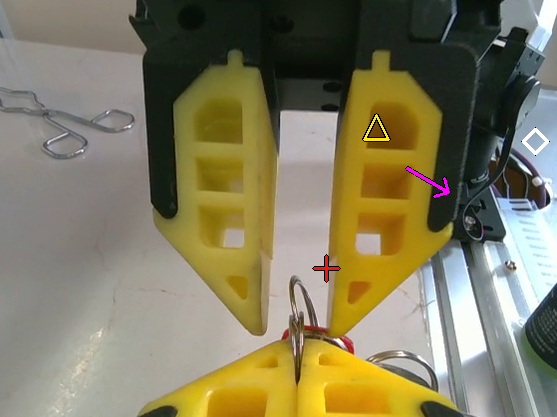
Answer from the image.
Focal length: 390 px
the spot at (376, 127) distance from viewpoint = 3.4 in
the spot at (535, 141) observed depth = 19.0 in
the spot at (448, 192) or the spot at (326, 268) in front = the spot at (448, 192)
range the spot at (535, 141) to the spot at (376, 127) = 19.9 in
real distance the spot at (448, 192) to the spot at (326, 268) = 9.2 in
